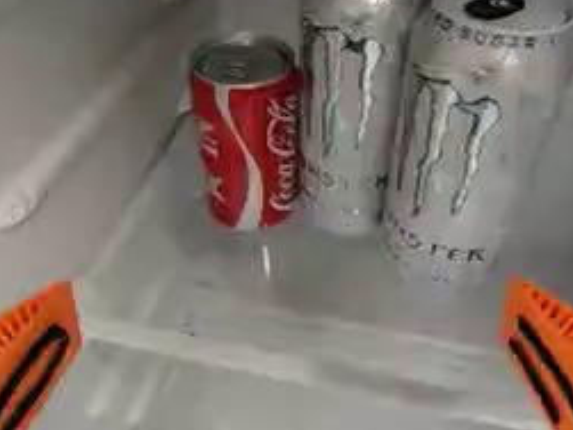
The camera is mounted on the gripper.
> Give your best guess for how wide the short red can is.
5.0 centimetres.
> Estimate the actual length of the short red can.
10.6 centimetres.
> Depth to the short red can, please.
27.7 centimetres.
